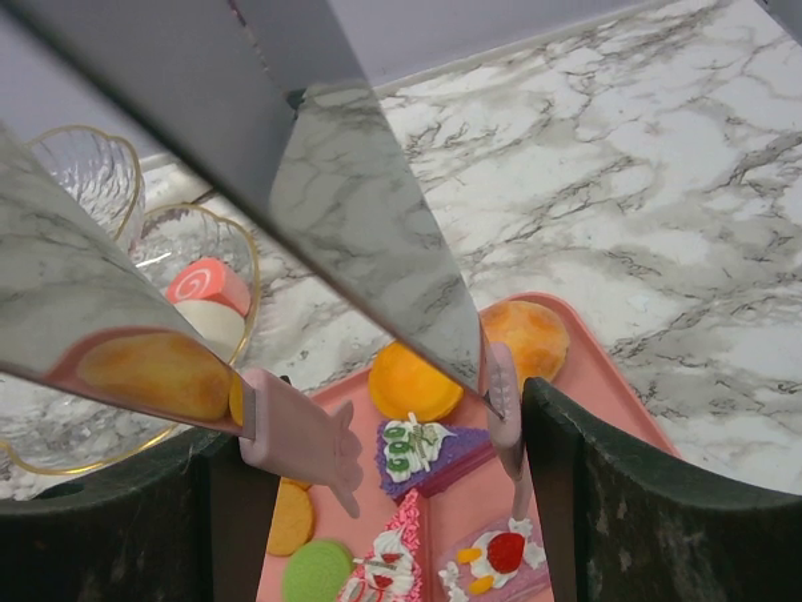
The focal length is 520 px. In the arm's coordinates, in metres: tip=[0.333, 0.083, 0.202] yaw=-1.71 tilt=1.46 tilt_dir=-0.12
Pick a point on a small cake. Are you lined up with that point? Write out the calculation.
Small cake: pixel (430, 456)
Where the gripper would land, going straight down: (499, 532)
Error right in the image ≈ -0.031 m
Error up in the image ≈ 0.035 m
Image right, in the arm's axes = (cos(yaw), sin(yaw)) = (cos(-1.71), sin(-1.71)) = (-0.139, -0.990)
Image up, in the arm's axes = (-sin(yaw), cos(yaw)) = (0.990, -0.139)
Move = error right · image right + error up · image up = -0.031 · (-0.139, -0.990) + 0.035 · (0.990, -0.139) = (0.039, 0.026) m
Target = tip + move = (0.333, 0.083) + (0.039, 0.026) = (0.372, 0.109) m
Distance to move = √(0.039² + 0.026²) = 0.047 m
Lined up (within 0.02 m)? 0.047 ≥ 0.02, so no
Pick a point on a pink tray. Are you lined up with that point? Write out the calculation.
Pink tray: pixel (590, 378)
Where the gripper would land, going straight down: (499, 532)
Error right in the image ≈ 0.066 m
Error up in the image ≈ 0.086 m
Image right, in the arm's axes = (cos(yaw), sin(yaw)) = (cos(-1.71), sin(-1.71)) = (-0.139, -0.990)
Image up, in the arm's axes = (-sin(yaw), cos(yaw)) = (0.990, -0.139)
Move = error right · image right + error up · image up = 0.066 · (-0.139, -0.990) + 0.086 · (0.990, -0.139) = (0.076, -0.077) m
Target = tip + move = (0.333, 0.083) + (0.076, -0.077) = (0.409, 0.006) m
Distance to move = √(0.076² + (-0.077)²) = 0.108 m
Lined up (within 0.02 m)? 0.108 ≥ 0.02, so no
